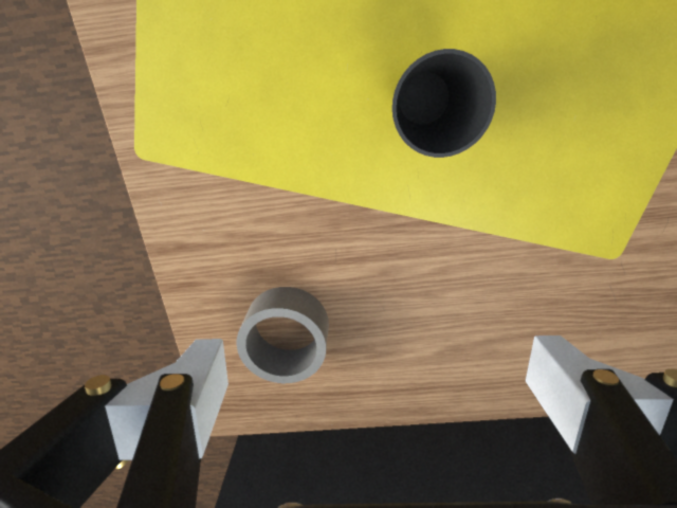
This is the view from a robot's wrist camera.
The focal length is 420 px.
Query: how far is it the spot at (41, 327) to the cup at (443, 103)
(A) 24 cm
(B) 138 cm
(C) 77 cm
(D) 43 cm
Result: (B)
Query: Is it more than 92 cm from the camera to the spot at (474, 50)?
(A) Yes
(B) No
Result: (B)
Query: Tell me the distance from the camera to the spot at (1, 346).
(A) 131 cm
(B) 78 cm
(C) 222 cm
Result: (A)
